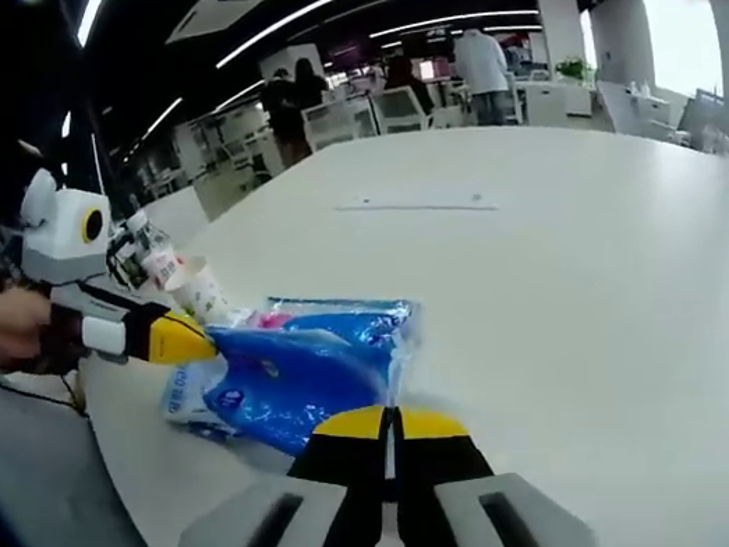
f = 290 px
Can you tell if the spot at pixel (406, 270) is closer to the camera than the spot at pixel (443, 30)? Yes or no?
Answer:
yes
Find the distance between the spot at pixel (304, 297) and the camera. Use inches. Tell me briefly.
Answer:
About 13.8 inches from the camera.
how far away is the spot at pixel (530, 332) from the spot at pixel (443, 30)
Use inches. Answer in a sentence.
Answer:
The distance is about 134.6 inches.
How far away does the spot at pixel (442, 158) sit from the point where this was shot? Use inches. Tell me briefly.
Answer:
25.0 inches.
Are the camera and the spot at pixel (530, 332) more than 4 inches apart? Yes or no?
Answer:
yes
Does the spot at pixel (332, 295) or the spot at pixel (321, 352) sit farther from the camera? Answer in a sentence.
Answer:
The farther one is the spot at pixel (332, 295).
